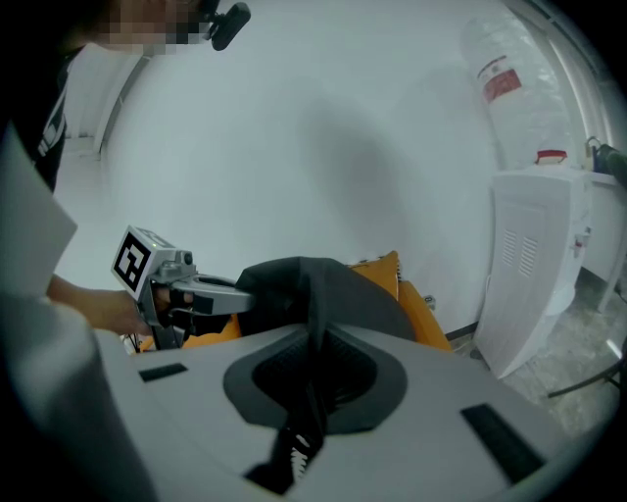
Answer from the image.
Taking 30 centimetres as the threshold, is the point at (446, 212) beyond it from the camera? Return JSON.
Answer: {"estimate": true}
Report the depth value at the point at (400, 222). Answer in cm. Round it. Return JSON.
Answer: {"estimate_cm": 45}
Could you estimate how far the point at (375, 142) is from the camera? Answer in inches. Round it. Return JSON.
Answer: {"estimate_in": 15}
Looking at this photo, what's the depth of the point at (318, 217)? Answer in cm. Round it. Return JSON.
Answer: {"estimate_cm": 49}
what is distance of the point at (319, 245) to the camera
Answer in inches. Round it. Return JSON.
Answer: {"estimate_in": 21}
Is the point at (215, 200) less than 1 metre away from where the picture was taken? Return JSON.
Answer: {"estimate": true}
